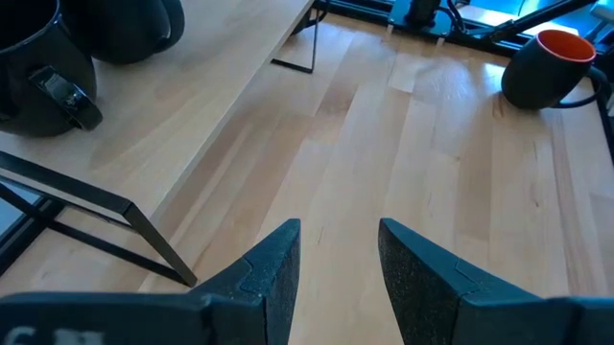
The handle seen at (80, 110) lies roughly 0.22 m from the fingertips.
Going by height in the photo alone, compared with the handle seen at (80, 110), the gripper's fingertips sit lower.
